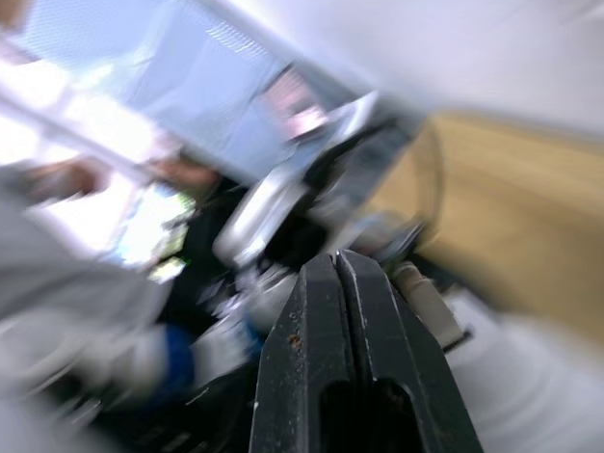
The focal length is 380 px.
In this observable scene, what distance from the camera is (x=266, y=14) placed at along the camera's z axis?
0.943 m

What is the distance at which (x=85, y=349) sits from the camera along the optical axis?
0.294m

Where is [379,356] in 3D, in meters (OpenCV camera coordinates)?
(0.013, 0.021, 0.061)

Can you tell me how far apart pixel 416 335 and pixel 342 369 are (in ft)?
0.053

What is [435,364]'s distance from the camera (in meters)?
0.063

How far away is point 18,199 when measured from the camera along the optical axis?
89.2cm

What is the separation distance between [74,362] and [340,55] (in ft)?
2.780

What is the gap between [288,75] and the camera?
105.8 centimetres

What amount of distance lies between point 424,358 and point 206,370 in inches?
13.15

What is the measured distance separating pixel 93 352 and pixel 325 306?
0.968 feet

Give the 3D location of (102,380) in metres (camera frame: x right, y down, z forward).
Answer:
(-0.158, 0.122, 0.294)

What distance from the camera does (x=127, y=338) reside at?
0.327 m

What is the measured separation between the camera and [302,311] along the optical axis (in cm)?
7.3

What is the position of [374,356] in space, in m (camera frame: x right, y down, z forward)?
(0.012, 0.021, 0.061)

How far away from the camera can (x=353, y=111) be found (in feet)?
3.282

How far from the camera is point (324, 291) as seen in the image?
3.00 inches
